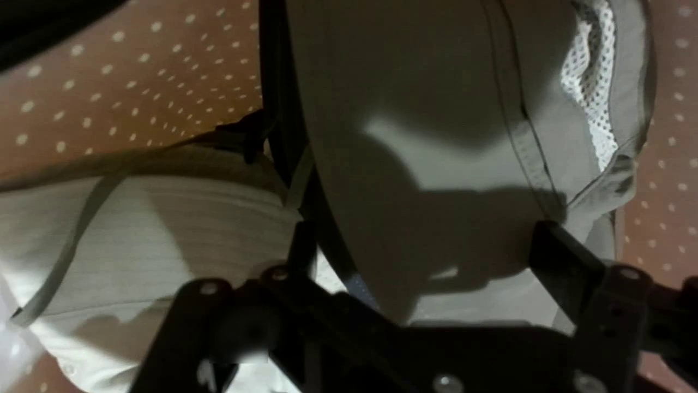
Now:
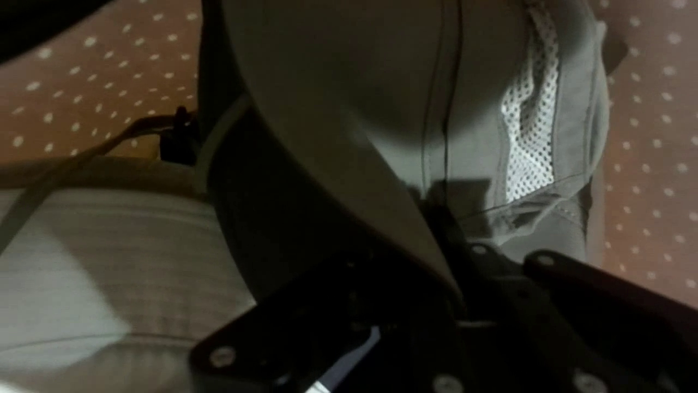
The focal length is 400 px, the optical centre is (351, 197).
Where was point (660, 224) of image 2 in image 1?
[675, 218]
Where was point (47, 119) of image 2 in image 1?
[134, 114]
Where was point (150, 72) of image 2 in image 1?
[214, 75]
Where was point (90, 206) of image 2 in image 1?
[174, 186]
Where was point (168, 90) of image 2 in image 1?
[225, 90]
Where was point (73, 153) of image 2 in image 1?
[148, 144]
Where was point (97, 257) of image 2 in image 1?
[179, 229]
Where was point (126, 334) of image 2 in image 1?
hidden
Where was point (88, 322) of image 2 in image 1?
[170, 282]
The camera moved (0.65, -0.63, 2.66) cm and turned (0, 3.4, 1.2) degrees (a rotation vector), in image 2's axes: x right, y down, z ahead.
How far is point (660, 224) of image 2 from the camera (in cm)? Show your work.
Match in image 1: (675, 218)
Lens distortion: small
With the camera's turn undone = (675, 218) rotated by (0, -3.4, -1.2) degrees = (638, 211)
Disparity in x = 638 - 660 = -22 px
Pixels from centre = 638 - 351 = 287 px
Depth = (focal length × move right - pixels from centre × move ahead) / disparity = (400 × 0.65 - 287 × 2.66) / (-22) = (260 - 763.42) / (-22) = -503.42 / (-22) = 22.9 cm
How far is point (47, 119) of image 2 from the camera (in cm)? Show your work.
Match in image 1: (134, 114)
Lens distortion: small
With the camera's turn undone = (134, 114) rotated by (0, -3.4, -1.2) degrees = (100, 116)
Disparity in x = 100 - 47 = 53 px
Pixels from centre = 100 - 351 = -251 px
Depth = (focal length × move right - pixels from centre × move ahead) / disparity = (400 × 0.65 - (-251) × 2.66) / 53 = (260 - (-667.66)) / 53 = 927.66 / 53 = 17.5 cm
